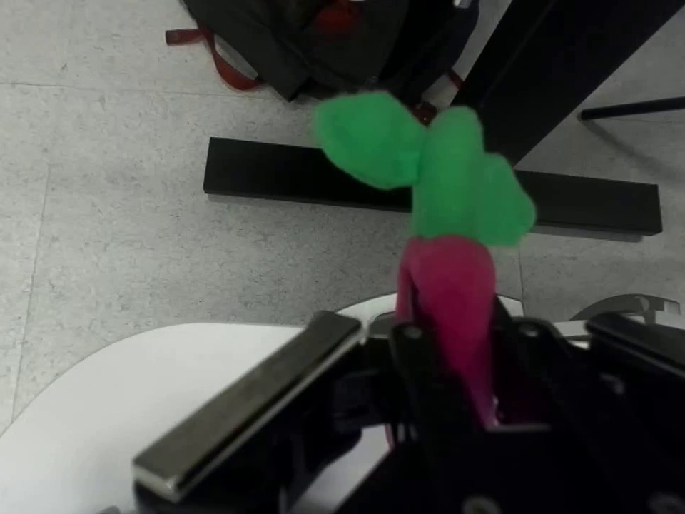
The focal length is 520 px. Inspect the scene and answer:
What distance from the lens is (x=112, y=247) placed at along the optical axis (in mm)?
672

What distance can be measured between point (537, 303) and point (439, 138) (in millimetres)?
605

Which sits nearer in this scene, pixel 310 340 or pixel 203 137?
pixel 310 340

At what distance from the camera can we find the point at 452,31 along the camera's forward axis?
2.307 ft

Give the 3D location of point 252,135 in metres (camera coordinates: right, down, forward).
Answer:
(-0.124, -0.168, 0.732)

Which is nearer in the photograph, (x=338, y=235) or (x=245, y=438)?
(x=245, y=438)

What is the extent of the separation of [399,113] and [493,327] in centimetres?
7.7

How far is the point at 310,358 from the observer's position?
0.375 feet

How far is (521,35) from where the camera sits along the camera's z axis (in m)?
0.372

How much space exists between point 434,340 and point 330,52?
0.635m

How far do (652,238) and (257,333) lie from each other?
0.743 m

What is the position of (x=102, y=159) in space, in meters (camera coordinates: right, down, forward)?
(-0.317, -0.129, 0.702)

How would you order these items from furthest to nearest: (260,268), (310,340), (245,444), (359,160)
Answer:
(260,268) > (359,160) > (310,340) > (245,444)

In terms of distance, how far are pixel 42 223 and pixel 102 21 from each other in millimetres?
306

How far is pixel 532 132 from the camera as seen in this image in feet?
1.622

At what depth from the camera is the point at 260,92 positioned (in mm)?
750

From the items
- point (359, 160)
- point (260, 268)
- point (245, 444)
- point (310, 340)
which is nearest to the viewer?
point (245, 444)

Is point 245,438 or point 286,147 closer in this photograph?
point 245,438

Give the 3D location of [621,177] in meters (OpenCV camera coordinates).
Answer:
(0.421, -0.120, 0.778)

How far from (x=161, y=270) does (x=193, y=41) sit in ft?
1.109

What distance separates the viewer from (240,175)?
69.0 cm

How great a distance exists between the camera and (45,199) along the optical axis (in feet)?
2.235

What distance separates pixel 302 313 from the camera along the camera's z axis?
26.67 inches
